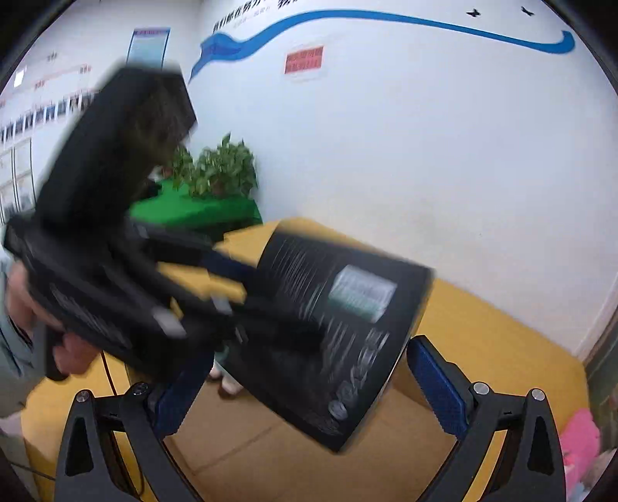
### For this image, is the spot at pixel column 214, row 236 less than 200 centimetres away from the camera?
yep

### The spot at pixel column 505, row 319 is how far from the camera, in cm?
The depth is 51.2 centimetres.

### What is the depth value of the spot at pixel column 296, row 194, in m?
The depth is 0.985 metres.

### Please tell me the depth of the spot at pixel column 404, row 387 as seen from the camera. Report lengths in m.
Estimated at 0.322 metres.

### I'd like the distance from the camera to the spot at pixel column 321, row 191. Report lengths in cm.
About 88.6 centimetres.

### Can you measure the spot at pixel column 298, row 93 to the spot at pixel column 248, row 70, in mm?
I get 463 millimetres.

